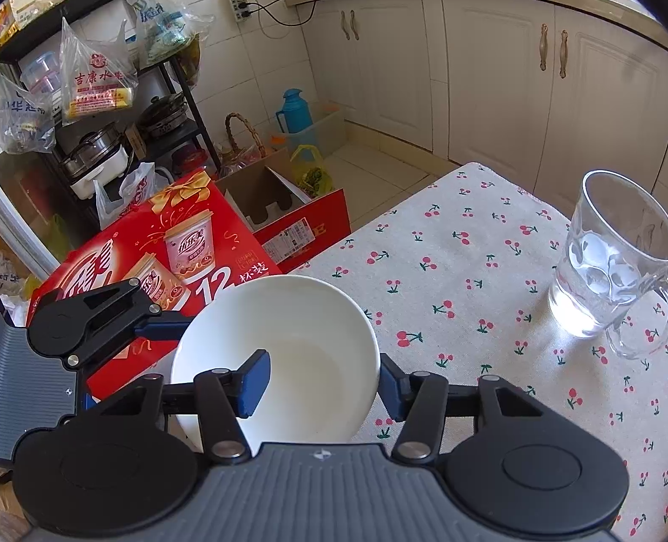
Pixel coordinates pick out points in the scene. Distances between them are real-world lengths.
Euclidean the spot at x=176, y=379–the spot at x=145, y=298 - 72 mm
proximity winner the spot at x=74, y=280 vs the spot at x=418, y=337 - the spot at x=418, y=337
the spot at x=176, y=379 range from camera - 133 mm
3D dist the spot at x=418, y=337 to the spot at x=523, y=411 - 132 mm
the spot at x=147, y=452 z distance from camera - 48 mm
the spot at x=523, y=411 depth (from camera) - 70 mm
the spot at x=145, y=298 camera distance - 177 mm
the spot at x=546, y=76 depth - 592 mm
